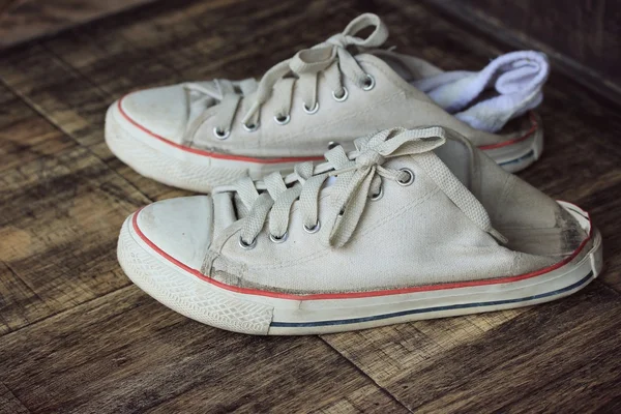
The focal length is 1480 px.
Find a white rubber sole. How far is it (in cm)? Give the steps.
Pixel: (337, 305)
Opposite edges: (143, 289), (598, 272)
Size in pixels = √((598 − 143)² + (289 − 272)²) = 455 px
True size ≈ 25.1 cm
Distance from the camera = focal length × true size ÷ size in pixels = 1480 × 25.1 ÷ 455 = 81.6 cm
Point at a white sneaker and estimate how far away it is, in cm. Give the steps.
Pixel: (362, 243)
Opposite edges: (118, 256), (590, 227)
Size in pixels = √((590 − 118)² + (256 − 227)²) = 473 px
True size ≈ 25.9 cm
Distance from the camera = focal length × true size ÷ size in pixels = 1480 × 25.9 ÷ 473 = 81.0 cm
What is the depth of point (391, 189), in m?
0.80
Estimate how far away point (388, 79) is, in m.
0.91
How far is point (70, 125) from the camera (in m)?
1.03
